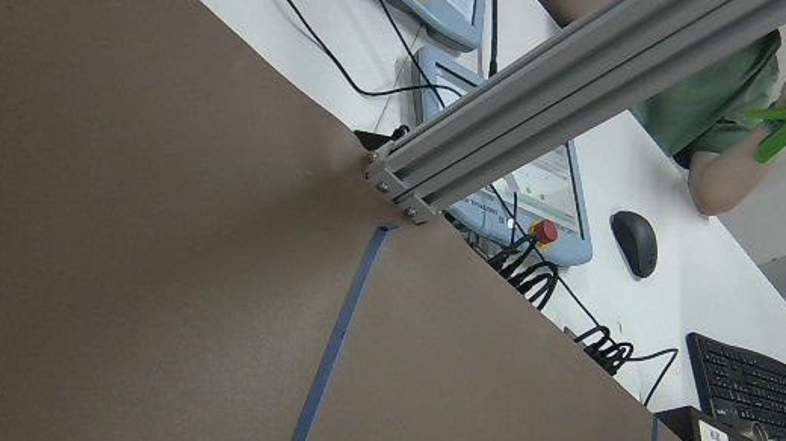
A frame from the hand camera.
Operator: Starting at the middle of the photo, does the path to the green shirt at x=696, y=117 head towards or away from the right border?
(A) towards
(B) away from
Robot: (A)
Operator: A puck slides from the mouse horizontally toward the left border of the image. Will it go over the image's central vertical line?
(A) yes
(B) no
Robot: (A)
